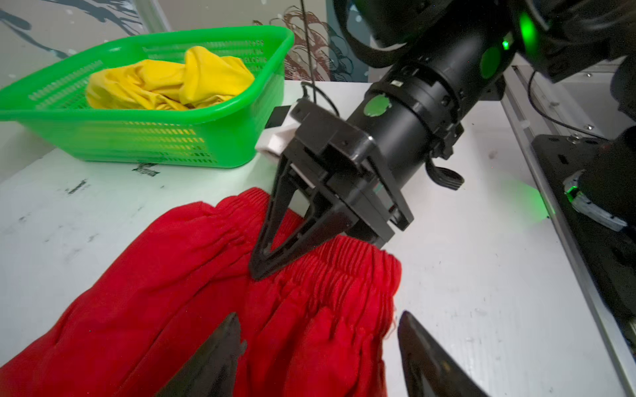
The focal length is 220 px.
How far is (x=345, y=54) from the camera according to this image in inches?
18.72

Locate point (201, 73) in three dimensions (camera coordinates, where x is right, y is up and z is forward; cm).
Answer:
(-13.2, 12.9, 25.5)

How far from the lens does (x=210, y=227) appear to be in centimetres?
18.2

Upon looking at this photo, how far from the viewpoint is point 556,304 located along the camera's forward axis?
0.167 m

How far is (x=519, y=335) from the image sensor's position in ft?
0.516

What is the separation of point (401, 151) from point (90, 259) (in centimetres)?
31.6

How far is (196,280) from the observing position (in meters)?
0.174

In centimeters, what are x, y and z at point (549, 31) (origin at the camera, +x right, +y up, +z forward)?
(10.6, 6.9, 10.2)

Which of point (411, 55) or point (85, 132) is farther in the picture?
point (85, 132)

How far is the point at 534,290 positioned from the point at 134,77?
1.476 feet

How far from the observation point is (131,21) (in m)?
0.506

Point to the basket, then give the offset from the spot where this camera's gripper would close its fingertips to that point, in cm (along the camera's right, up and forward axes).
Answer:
(137,137), offset (-21.2, 11.3, 17.1)

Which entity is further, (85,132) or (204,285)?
(85,132)

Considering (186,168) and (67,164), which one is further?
(67,164)

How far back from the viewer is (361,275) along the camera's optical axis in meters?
0.130

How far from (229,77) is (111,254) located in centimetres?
22.0

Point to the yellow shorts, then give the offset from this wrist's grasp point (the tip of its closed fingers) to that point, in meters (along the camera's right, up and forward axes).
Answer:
[165, 82], offset (-0.180, 0.175, 0.173)

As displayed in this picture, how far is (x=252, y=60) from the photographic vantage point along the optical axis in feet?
1.290

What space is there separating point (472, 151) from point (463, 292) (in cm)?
17.8

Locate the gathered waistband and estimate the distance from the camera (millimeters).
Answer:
(344, 272), 135 millimeters
